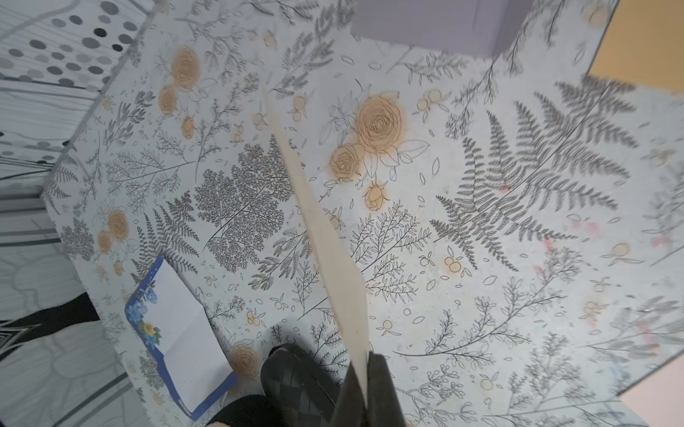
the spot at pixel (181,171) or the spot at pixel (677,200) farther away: The spot at pixel (181,171)
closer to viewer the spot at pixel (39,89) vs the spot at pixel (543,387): The spot at pixel (543,387)
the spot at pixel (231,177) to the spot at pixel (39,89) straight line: 27.1cm
